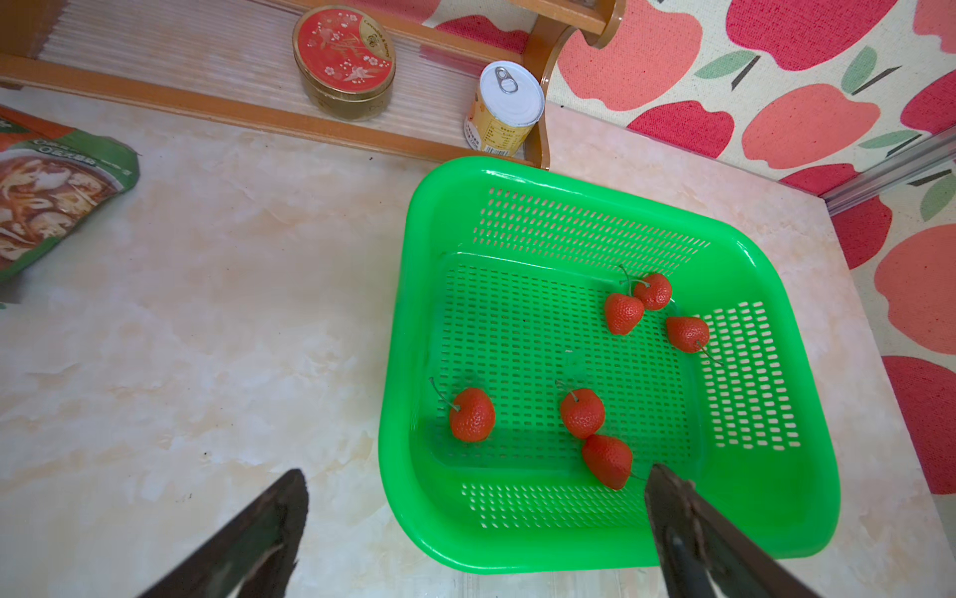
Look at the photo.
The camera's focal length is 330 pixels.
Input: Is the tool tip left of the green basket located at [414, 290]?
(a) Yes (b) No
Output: b
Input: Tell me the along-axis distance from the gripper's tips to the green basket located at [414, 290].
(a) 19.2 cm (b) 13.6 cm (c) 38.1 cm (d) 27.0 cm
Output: b
